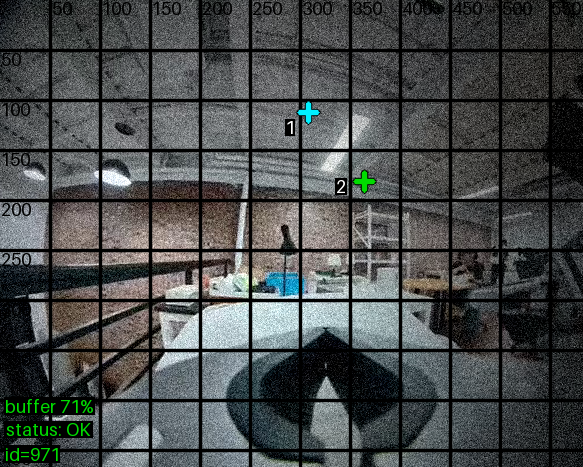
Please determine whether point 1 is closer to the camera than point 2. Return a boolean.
True
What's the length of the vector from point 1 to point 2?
~5.7 feet
